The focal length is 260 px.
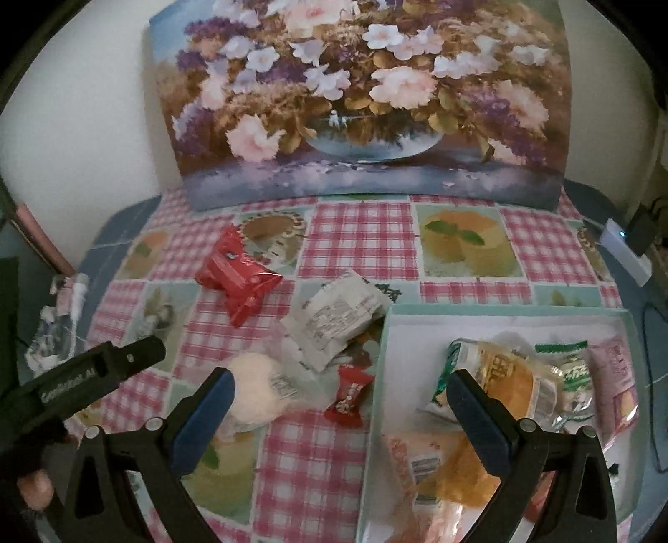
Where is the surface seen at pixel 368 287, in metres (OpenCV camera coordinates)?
(0.027, -0.005, 0.224)

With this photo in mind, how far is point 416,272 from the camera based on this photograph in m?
0.246

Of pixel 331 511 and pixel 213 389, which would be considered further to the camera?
pixel 331 511

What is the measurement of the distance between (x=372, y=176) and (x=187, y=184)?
11.75 inches

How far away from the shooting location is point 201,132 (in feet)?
0.923

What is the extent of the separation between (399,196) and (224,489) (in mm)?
380

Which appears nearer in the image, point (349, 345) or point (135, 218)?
point (349, 345)

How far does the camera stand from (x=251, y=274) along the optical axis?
225 mm

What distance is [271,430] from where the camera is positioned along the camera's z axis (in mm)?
183

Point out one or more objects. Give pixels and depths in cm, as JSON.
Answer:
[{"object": "round white bun", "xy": [254, 386], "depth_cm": 16.7}, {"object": "small red candy", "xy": [348, 394], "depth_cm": 17.8}, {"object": "white packet", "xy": [338, 317], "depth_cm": 21.2}, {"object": "tray", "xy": [386, 333], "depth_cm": 18.9}, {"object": "red packet", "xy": [240, 274], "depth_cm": 22.3}]

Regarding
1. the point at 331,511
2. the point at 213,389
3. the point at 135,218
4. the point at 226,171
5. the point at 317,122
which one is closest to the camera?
the point at 213,389

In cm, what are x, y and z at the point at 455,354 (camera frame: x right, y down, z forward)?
(8.6, 4.4, 17.0)

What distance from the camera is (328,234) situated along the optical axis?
0.292 meters

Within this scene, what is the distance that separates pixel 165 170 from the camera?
424mm

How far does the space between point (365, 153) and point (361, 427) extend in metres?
0.298

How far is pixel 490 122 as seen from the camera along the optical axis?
0.718 ft

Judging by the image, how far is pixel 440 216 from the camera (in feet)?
0.932

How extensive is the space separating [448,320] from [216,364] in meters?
0.217
